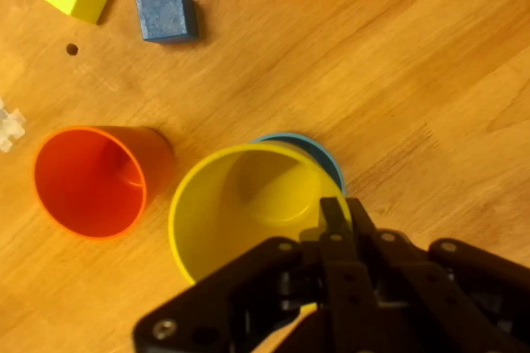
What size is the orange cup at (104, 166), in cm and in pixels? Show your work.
Actual span: about 7.7 cm
Endpoints: (104, 126), (104, 238)
Apparent span = 238 - 126 = 112 px
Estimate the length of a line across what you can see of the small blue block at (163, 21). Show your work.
Actual span: about 4.0 cm
Endpoints: (139, 21), (196, 21)
Apparent span = 196 - 139 = 57 px
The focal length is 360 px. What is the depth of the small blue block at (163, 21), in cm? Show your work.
Distance from the camera = focal length * actual span / apparent span = 360 * 4.0 / 57 = 25.3 cm
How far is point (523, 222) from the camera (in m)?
0.303
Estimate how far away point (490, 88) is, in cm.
27.8
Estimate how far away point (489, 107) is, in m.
0.282
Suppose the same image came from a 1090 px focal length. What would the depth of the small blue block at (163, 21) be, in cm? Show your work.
Distance from the camera = focal length * actual span / apparent span = 1090 * 4.0 / 57 = 76.5 cm
